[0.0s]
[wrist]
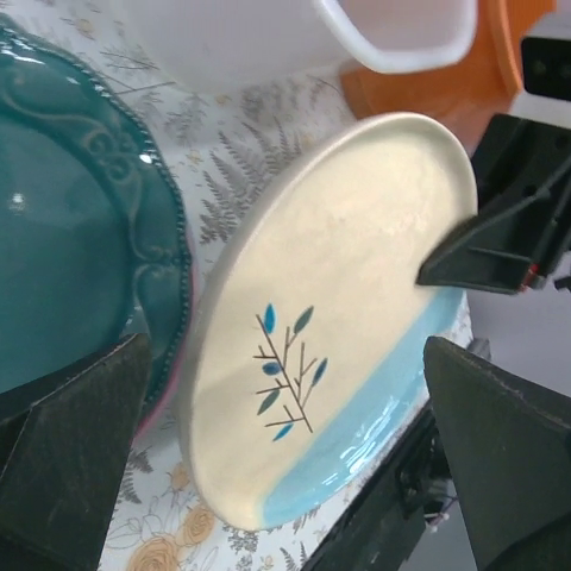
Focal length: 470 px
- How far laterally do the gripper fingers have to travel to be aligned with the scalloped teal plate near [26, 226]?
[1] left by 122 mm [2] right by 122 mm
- [1] left by 122 mm
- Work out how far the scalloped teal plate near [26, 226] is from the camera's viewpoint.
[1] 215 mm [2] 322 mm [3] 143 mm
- [1] 215 mm
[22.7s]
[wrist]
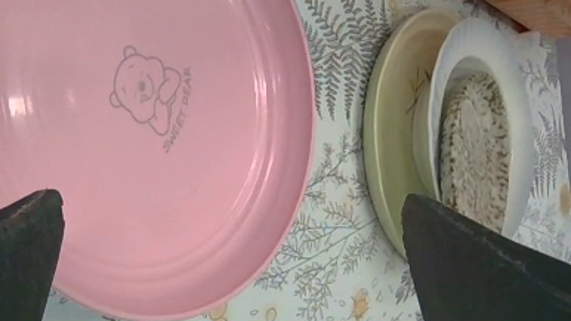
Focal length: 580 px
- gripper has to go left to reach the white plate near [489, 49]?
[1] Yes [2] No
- [2] No
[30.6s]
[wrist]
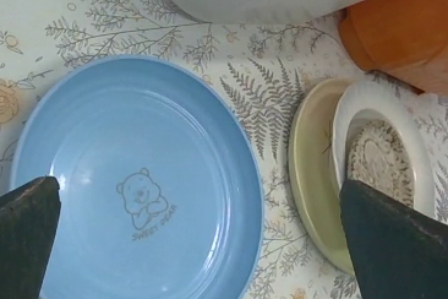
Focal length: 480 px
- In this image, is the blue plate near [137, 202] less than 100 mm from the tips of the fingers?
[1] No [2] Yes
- [1] No
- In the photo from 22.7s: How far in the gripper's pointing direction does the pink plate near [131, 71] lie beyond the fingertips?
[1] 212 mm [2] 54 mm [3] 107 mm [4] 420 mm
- [3] 107 mm
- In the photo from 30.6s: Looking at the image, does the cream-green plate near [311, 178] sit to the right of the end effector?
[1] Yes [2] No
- [1] Yes
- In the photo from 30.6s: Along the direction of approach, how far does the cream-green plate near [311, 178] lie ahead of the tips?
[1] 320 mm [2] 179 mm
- [2] 179 mm
